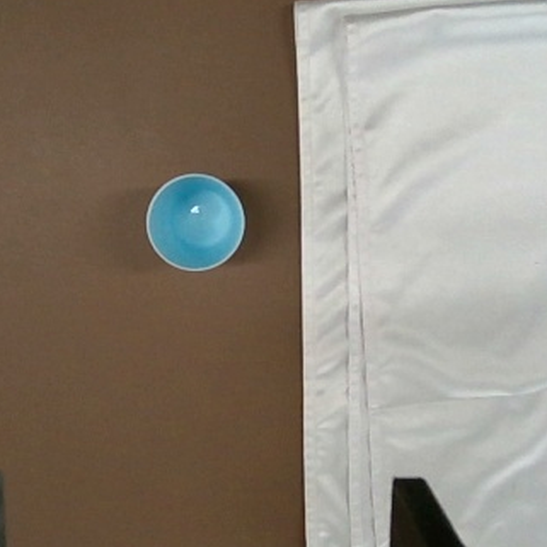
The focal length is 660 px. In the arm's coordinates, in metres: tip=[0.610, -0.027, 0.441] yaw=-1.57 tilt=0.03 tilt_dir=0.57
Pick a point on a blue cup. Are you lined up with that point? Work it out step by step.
Blue cup: at (195, 220)
Spot straight below the gripper: (237, 294)
Gap right in the picture: about -0.037 m
Gap up in the picture: about 0.069 m
Picture right, in the arm's axes = (cos(yaw), sin(yaw)) = (cos(-1.57), sin(-1.57)) = (0.001, -1.000)
Picture up, in the arm's axes = (-sin(yaw), cos(yaw)) = (1.000, 0.001)
Move = gap right * picture right + gap up * picture up = -0.037 * (0.001, -1.000) + 0.069 * (1.000, 0.001) = (0.069, 0.037) m
Target = tip + move = (0.610, -0.027) + (0.069, 0.037) = (0.679, 0.010) m
Length of the move = sqrt(0.069^2 + 0.037^2) = 0.078 m
Lined up (within 0.02 m)? 0.078 >= 0.02, so no
